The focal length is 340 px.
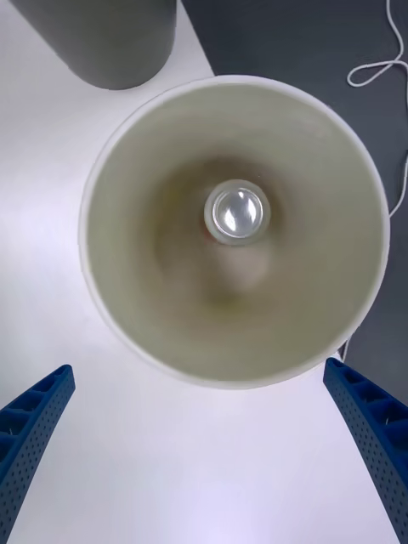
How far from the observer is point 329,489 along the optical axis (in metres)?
0.48

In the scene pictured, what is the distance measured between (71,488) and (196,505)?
0.569ft

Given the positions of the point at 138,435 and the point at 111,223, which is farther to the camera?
the point at 138,435

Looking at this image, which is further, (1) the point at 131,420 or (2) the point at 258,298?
(1) the point at 131,420

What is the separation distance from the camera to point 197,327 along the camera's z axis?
0.31 metres

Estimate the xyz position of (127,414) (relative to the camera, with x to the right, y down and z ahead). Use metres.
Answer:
(-0.100, 0.189, 0.450)

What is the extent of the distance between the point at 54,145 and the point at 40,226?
0.11m

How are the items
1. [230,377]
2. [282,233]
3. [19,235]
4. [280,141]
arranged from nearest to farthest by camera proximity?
[230,377] → [280,141] → [282,233] → [19,235]

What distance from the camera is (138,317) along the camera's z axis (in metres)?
0.26

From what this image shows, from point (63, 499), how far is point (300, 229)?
465 mm

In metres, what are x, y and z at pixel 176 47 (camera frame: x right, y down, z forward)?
(-0.032, -0.299, 0.434)

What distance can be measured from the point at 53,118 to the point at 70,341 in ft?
0.97

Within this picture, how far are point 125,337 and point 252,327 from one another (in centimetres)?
13.3

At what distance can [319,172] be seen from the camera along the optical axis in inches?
10.48

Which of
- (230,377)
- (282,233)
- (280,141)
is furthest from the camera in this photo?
(282,233)

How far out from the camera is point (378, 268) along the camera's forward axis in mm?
231

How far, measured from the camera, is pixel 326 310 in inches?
10.21

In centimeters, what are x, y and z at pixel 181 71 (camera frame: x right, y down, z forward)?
(-2.5, -26.7, 43.5)

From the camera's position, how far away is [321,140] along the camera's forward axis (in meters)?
0.24

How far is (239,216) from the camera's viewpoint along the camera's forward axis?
321mm

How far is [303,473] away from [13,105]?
647 millimetres

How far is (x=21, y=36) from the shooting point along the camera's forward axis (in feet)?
1.42

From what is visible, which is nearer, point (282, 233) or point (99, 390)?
point (282, 233)
